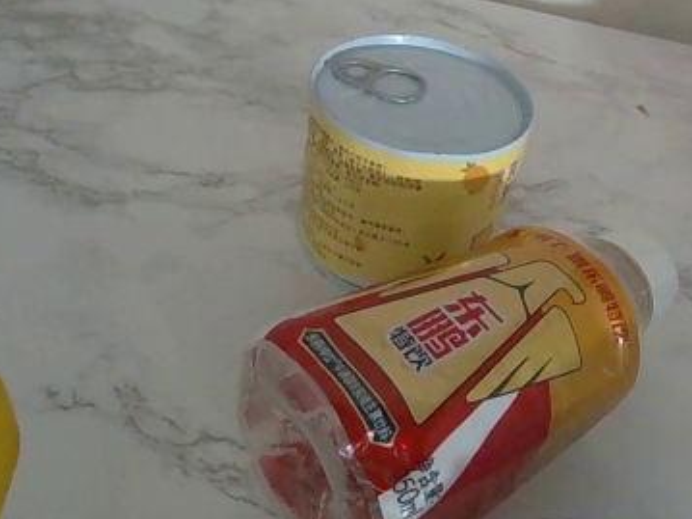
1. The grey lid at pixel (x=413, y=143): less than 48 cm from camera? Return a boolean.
true
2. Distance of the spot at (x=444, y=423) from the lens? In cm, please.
16.3 cm
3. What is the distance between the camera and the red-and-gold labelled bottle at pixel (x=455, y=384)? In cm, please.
16.8 cm
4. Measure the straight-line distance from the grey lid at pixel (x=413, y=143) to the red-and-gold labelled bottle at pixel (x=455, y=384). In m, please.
0.084 m
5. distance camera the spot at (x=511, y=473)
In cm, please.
17.9 cm
